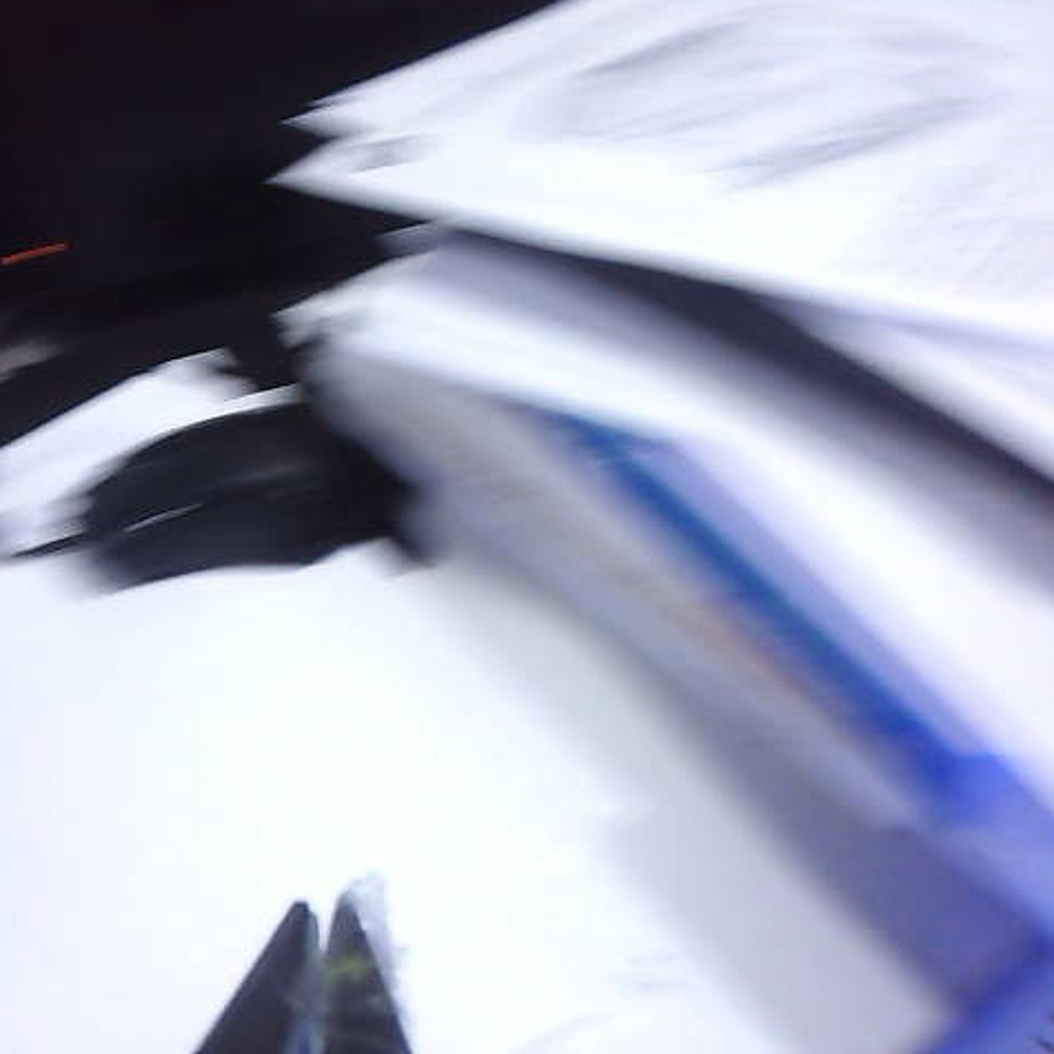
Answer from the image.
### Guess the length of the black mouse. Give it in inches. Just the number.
4.1

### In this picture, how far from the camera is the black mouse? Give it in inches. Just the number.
13.5

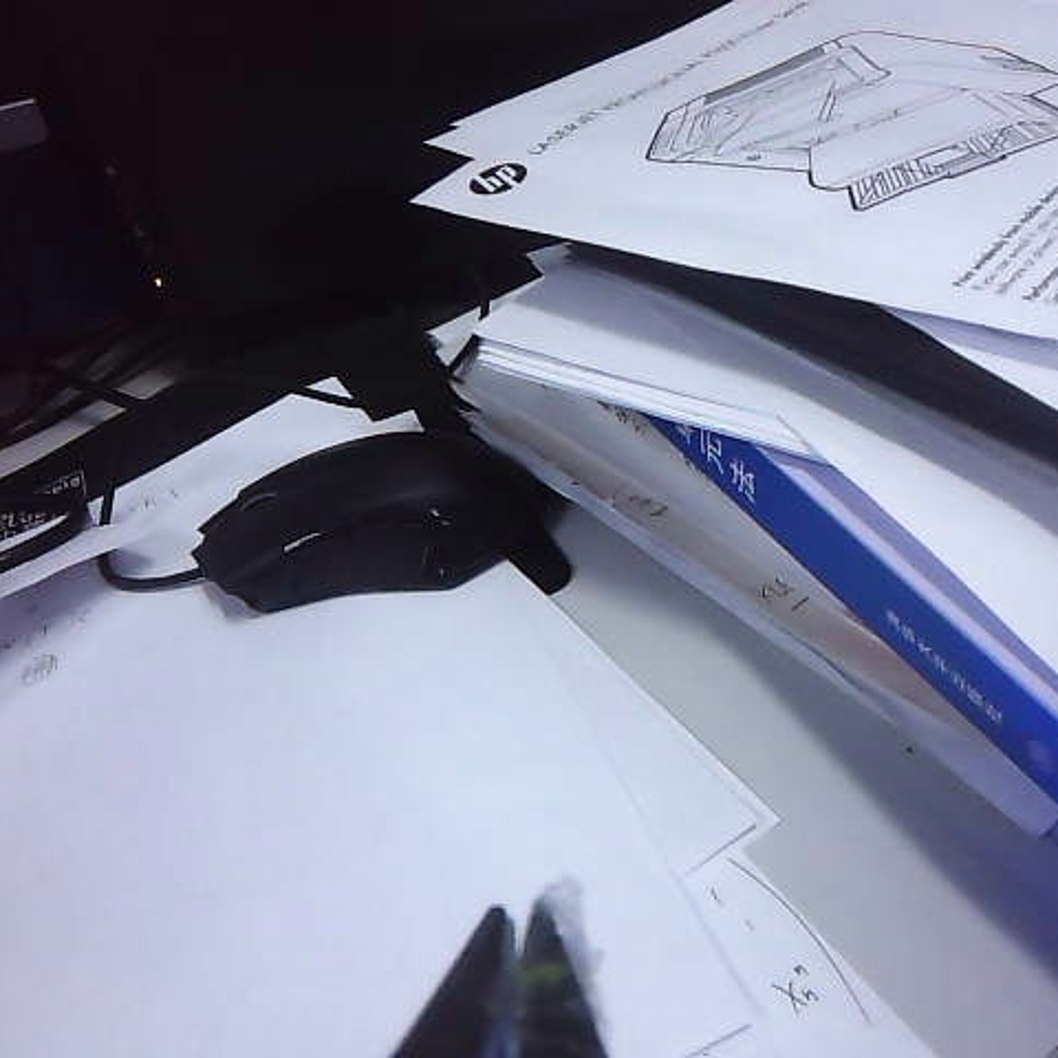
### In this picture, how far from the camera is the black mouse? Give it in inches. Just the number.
13.3

